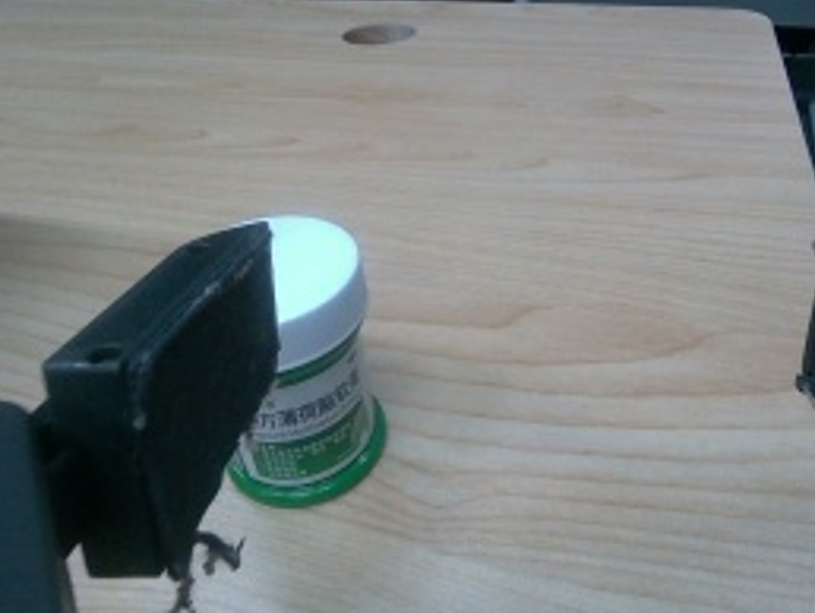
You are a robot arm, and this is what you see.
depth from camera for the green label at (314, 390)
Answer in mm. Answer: Approximately 141mm.
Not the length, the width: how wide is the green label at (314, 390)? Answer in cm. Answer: It measures about 3.1cm.
